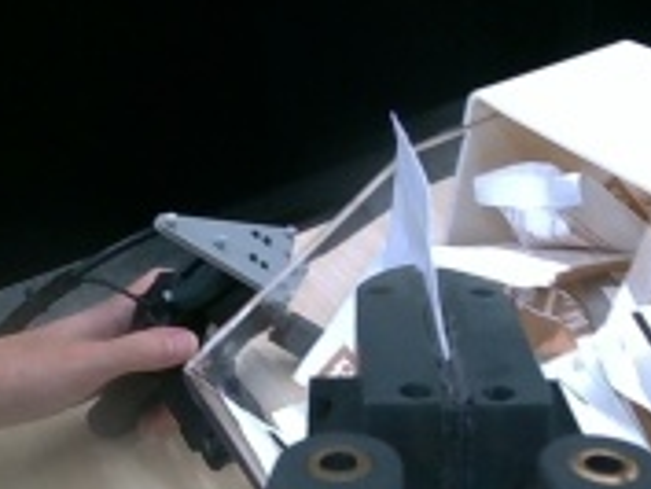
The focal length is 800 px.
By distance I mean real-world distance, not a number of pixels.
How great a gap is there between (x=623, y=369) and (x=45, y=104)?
1.997 ft

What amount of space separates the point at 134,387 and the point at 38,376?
79 mm

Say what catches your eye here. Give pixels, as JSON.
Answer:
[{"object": "white packet", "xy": [413, 240]}]

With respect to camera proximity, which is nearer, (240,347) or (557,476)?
(557,476)

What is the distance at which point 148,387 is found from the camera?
0.48 m

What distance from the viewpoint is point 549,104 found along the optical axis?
0.750 ft

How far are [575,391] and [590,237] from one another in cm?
5.4

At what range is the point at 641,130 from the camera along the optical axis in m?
0.21

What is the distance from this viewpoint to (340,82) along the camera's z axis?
2.806 ft

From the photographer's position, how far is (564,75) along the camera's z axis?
0.24 m

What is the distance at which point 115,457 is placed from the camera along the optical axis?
47.1 cm

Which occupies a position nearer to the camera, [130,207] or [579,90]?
[579,90]

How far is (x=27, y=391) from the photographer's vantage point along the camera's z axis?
0.40 m

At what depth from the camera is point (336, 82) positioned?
0.85 m

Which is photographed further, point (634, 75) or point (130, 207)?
point (130, 207)

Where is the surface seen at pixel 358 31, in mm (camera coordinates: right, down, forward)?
(35, -220, 840)

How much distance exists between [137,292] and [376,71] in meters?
0.50

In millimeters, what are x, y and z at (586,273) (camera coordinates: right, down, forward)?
(73, 8, 220)
